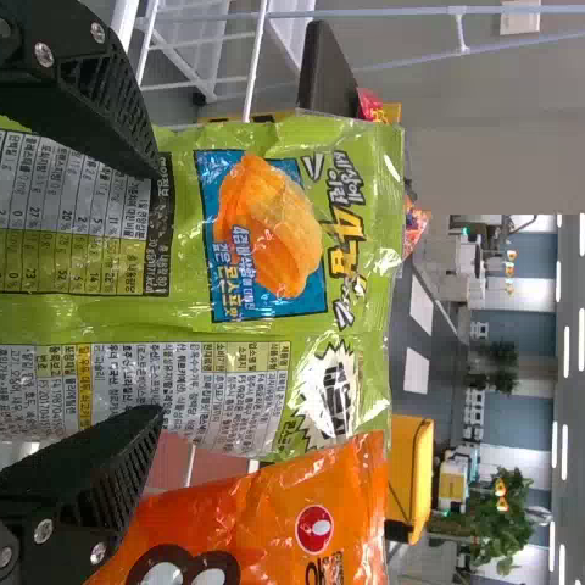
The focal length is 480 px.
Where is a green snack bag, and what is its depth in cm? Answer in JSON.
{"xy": [217, 291], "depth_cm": 17.6}
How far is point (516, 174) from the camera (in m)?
1.760
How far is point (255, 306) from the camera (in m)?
0.180
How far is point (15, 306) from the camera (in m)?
0.157
